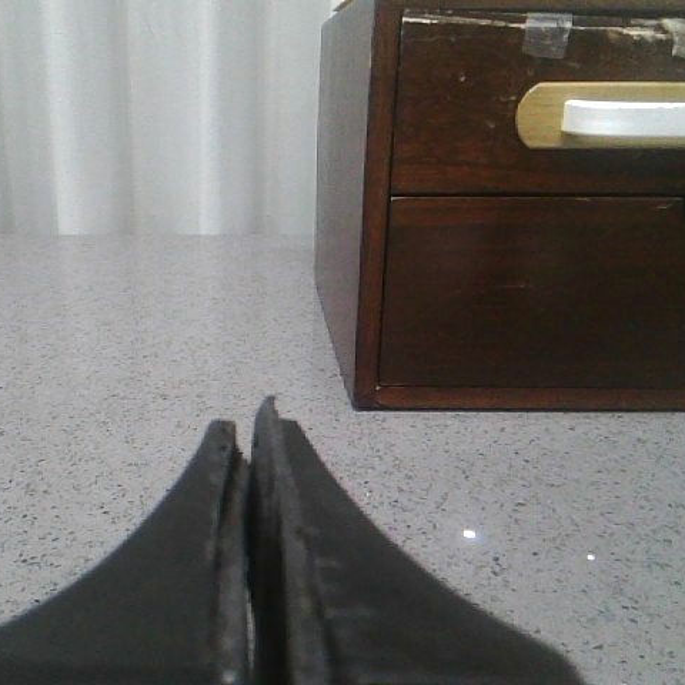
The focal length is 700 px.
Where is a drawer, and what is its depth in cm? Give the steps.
Location: (510, 291)
Edge pixels: (545, 197), (545, 387)
Span in the image = 387 − 197 = 190 px
Actual span ≈ 9.9 cm
Distance = focal length × actual span ÷ span in the image = 700 × 9.9 ÷ 190 = 36.5 cm
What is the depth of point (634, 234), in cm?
33.9
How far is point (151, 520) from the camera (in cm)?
8.7
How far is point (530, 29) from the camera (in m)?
0.312
